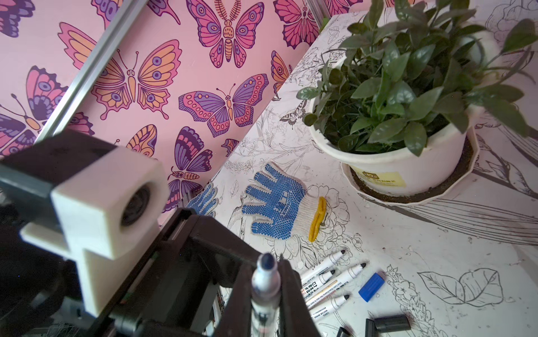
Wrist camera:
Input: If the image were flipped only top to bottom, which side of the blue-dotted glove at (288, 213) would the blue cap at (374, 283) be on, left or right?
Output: Right
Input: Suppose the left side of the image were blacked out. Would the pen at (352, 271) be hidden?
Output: No
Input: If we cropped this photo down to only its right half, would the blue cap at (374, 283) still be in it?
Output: Yes
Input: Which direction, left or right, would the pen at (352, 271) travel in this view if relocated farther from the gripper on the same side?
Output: Right
